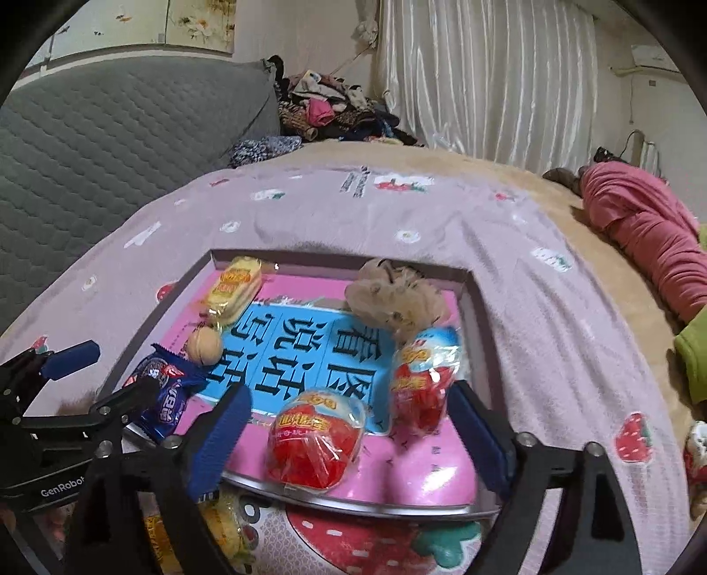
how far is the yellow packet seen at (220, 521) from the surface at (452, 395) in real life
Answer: roughly 15.1 centimetres
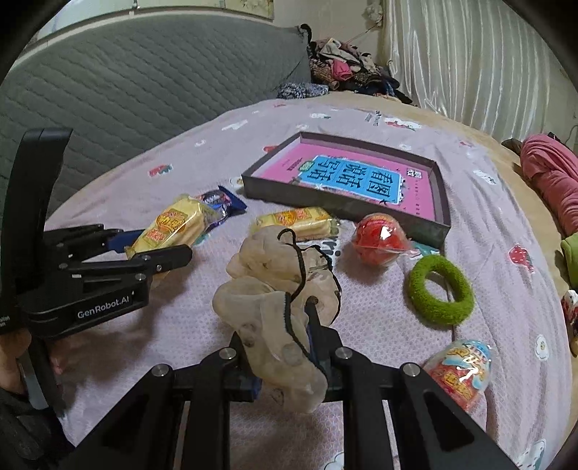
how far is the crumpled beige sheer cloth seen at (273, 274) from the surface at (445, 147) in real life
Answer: roughly 66.2 centimetres
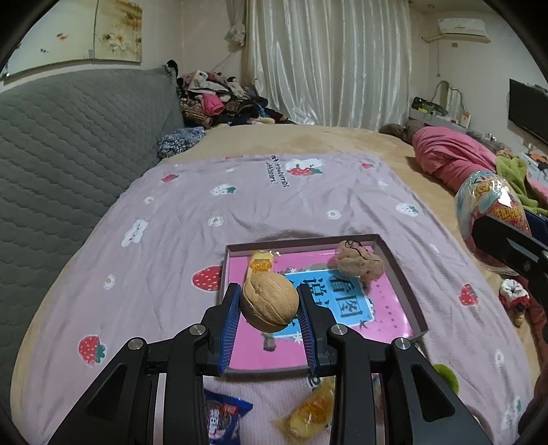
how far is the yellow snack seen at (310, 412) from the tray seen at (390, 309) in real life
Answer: roughly 21.0 centimetres
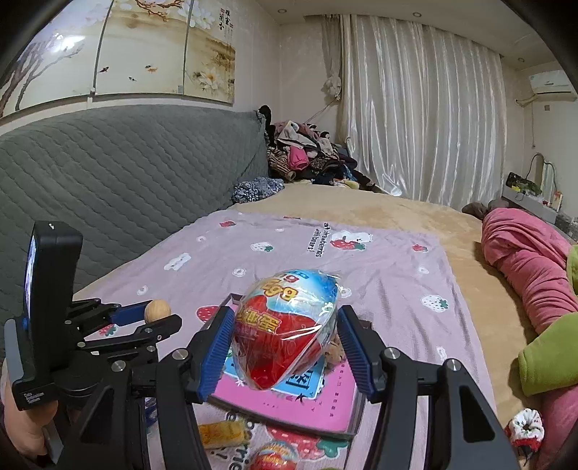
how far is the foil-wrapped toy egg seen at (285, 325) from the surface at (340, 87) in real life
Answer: roughly 273.5 centimetres
